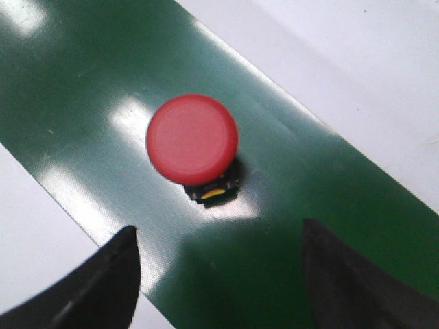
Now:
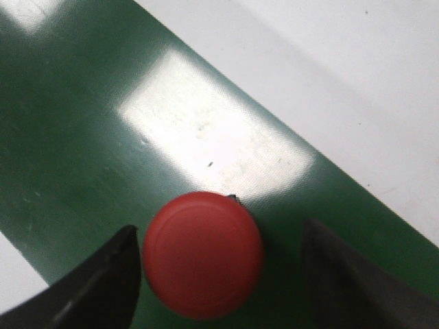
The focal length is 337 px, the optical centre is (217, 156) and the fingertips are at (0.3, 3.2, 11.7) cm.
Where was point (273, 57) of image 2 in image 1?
[281, 49]
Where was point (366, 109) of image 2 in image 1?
[364, 96]
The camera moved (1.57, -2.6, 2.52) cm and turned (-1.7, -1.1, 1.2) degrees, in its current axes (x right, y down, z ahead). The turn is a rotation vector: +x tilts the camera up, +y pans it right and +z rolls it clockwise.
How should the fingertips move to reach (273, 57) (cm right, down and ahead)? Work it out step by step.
Same point in image 1: (281, 49)
Lens distortion: small
Without the rotation = (281, 49) rotated by (1.7, 1.1, -1.2) degrees = (286, 36)
Shift in y = 36 − 57 = -21 px
Pixels from centre = 36 − 156 = -120 px
Depth = (focal length × move down − pixels from centre × move ahead) / shift = (337 × (-2.6) − (-120) × 2.52) / (-21) = (-876.2 − (-302.4)) / (-21) = -573.8 / (-21) = 27.3 cm
Right of the camera = (x − centre x) × depth / focal length = (273 − 217) × 27.3 / 337 = 4.5 cm
Down from the camera = (y − centre y) × depth / focal length = (57 − 156) × 27.3 / 337 = -8.0 cm
Offset = (right, down, depth) − fingertips = (4.5, -8.0, 27.3) − (0.3, 3.2, 11.7) = (4.2, -11.2, 15.6) cm
Between the fingers? no
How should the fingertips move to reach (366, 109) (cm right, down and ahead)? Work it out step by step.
Same point in image 1: (364, 96)
Lens distortion: small
Without the rotation = (364, 96) rotated by (1.7, 1.1, -1.2) degrees = (371, 82)
Shift in y = 82 − 109 = -27 px
Pixels from centre = 82 − 156 = -74 px
Depth = (focal length × move down − pixels from centre × move ahead) / shift = (337 × (-2.6) − (-74) × 2.52) / (-27) = (-876.2 − (-186.48)) / (-27) = -689.72 / (-27) = 25.5 cm
Right of the camera = (x − centre x) × depth / focal length = (366 − 217) × 25.5 / 337 = 11.3 cm
Down from the camera = (y − centre y) × depth / focal length = (109 − 156) × 25.5 / 337 = -3.6 cm
Offset = (right, down, depth) − fingertips = (11.3, -3.6, 25.5) − (0.3, 3.2, 11.7) = (11.0, -6.8, 13.8) cm
Between the fingers? no
